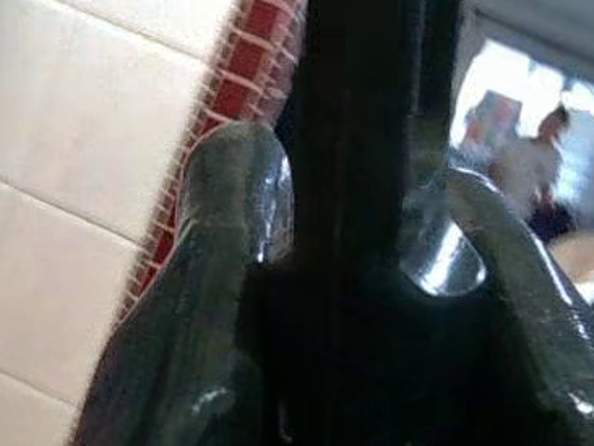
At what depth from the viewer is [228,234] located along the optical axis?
7.1cm

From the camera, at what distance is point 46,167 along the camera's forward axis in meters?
0.809

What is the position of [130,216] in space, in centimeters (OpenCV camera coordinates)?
(-19.9, -0.9, 80.2)

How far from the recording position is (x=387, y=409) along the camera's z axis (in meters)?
0.060

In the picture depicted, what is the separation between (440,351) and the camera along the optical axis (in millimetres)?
59

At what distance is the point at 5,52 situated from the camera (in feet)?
2.574

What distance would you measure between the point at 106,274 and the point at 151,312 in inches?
31.23

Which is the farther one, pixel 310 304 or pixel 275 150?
pixel 275 150

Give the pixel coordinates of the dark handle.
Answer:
(377, 21)

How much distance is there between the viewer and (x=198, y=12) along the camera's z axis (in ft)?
2.412

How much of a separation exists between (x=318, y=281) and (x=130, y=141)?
2.487ft

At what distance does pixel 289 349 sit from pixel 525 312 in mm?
22

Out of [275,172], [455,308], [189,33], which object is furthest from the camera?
[189,33]

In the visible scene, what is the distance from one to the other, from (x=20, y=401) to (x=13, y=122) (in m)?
0.357

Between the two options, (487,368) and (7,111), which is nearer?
(487,368)

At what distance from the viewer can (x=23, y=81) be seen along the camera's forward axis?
2.591 feet

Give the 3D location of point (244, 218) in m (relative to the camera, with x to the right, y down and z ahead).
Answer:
(-0.006, -0.001, 0.074)

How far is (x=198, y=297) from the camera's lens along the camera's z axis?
63 millimetres
